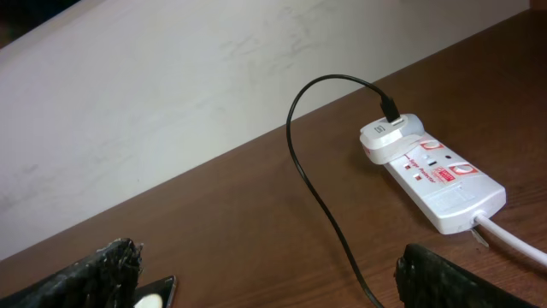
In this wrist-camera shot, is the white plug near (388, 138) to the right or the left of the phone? right
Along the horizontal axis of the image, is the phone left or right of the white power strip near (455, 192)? left
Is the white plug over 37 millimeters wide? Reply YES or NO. YES
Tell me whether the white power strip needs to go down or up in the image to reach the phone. down
